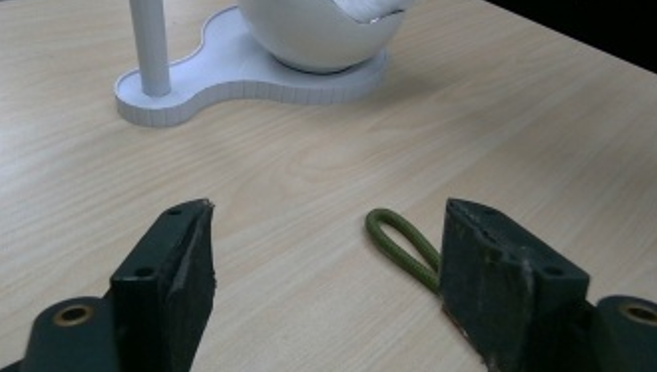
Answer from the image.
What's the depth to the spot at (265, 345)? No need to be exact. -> about 19 centimeters
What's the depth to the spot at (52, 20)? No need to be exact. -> about 37 centimeters
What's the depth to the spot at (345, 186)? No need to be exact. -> about 28 centimeters
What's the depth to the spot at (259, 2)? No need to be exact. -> about 30 centimeters
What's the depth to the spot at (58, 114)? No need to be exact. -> about 28 centimeters
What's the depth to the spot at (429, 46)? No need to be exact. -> about 46 centimeters
